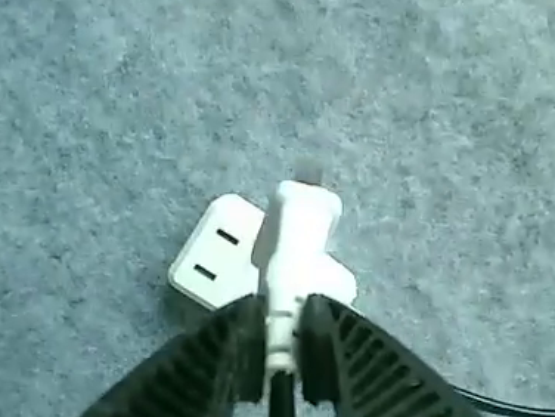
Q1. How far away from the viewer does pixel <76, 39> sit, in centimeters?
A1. 20.8 centimeters

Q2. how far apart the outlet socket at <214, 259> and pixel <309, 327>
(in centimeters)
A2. 7.6 centimeters

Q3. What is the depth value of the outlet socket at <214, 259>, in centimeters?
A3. 19.2 centimeters

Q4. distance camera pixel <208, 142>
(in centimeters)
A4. 20.8 centimeters

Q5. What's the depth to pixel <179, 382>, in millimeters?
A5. 102 millimeters

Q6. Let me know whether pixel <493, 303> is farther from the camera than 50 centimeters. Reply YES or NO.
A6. NO

